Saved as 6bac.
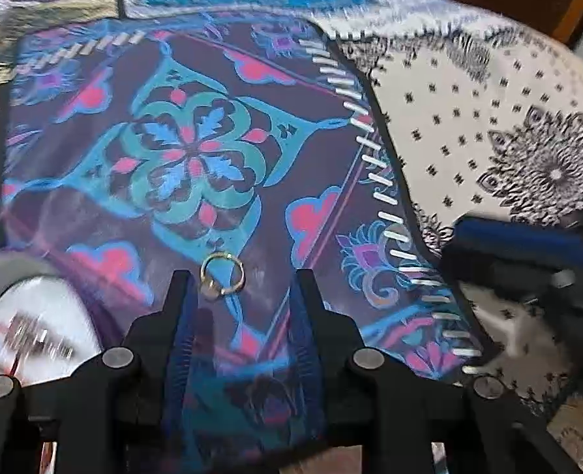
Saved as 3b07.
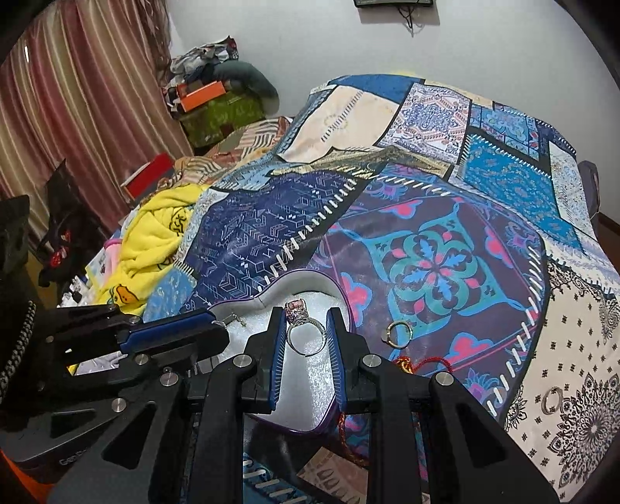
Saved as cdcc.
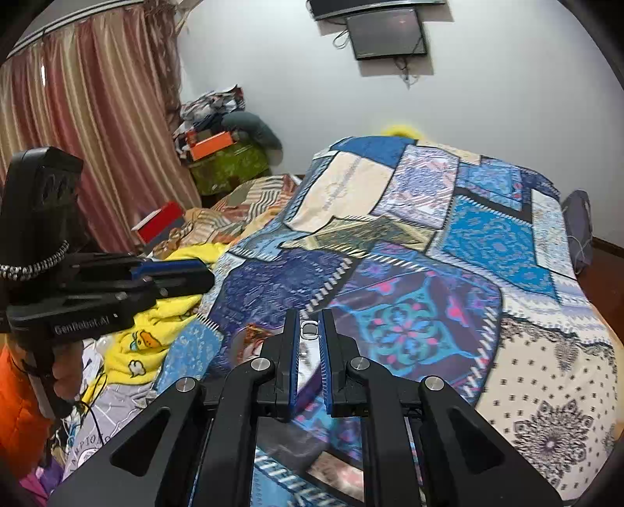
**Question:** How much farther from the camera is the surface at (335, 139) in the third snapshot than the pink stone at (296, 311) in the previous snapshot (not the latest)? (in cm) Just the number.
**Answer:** 128.6

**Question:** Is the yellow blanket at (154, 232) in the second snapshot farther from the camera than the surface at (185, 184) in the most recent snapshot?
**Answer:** Nope.

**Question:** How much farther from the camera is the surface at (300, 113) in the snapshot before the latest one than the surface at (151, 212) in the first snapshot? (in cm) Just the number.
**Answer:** 33.8

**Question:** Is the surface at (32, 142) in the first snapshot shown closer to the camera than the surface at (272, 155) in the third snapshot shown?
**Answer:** Yep.

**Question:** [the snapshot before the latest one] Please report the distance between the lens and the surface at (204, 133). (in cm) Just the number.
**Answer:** 138.1

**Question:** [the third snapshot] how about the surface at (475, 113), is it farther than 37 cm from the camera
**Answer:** Yep.

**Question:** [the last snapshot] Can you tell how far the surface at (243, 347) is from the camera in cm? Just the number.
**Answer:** 23.3

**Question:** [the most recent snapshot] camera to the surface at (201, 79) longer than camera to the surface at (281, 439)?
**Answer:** Yep.

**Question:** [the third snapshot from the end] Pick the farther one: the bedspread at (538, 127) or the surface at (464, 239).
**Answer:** bedspread at (538, 127)

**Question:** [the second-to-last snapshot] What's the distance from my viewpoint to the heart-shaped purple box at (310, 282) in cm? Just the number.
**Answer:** 15.4

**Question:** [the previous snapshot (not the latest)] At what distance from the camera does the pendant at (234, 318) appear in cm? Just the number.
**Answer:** 15.5

